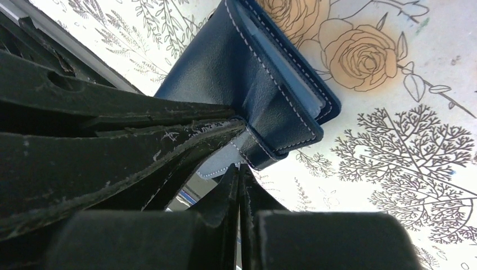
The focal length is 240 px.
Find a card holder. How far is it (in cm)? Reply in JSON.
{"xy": [241, 68], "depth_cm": 11.1}
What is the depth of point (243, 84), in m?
0.115
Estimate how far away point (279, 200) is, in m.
0.182
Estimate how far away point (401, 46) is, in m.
0.088
